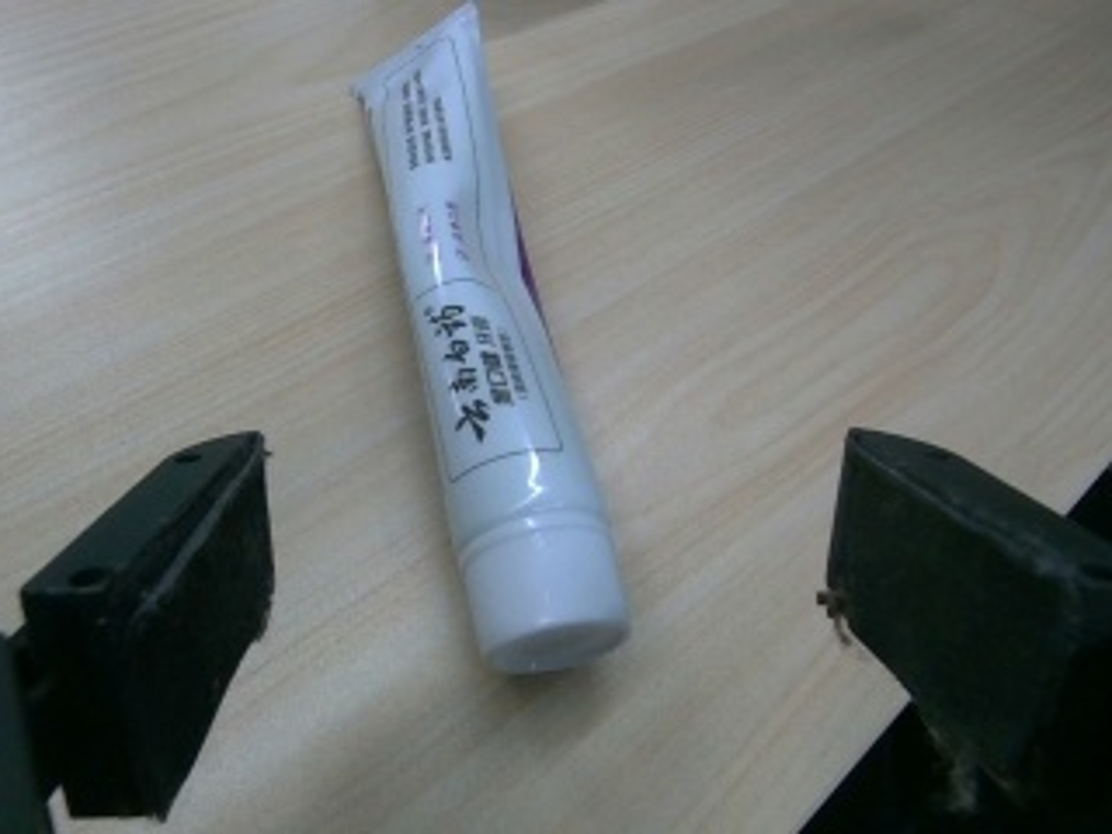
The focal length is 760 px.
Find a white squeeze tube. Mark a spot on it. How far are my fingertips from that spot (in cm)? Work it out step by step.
Where the fingertips would meet: pixel (557, 467), depth ~ 11.4 cm
White squeeze tube: pixel (522, 495), depth ~ 13.3 cm
Forward = object depth - fingertip depth = 13.3 - 11.4 = 1.9 cm
Right of the fingertips ~ -0.4 cm
Down from the fingertips ~ 0.6 cm
Total distance = sqrt(forward**2 + right**2 + down**2) = sqrt(1.9**2 + (-0.4)**2 + 0.6**2) = 2.0 cm
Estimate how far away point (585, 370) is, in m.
0.187
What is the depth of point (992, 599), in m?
0.070
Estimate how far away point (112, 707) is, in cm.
6.3
